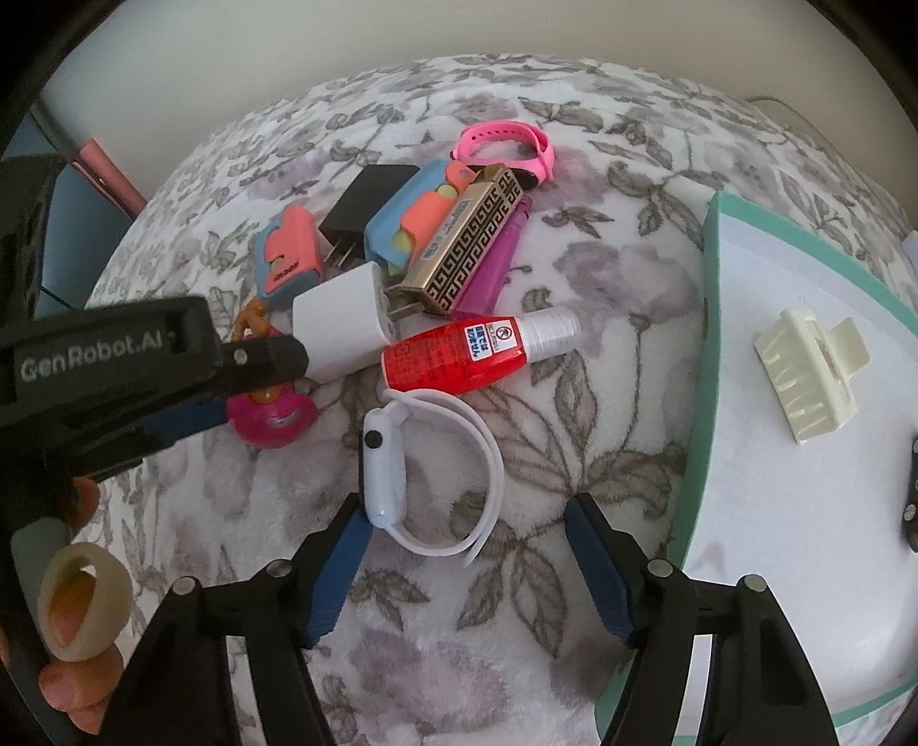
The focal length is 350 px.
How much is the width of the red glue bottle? Approximately 1.0 in
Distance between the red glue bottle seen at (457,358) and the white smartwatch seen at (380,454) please Approximately 1.8 in
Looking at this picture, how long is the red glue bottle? Approximately 3.1 in
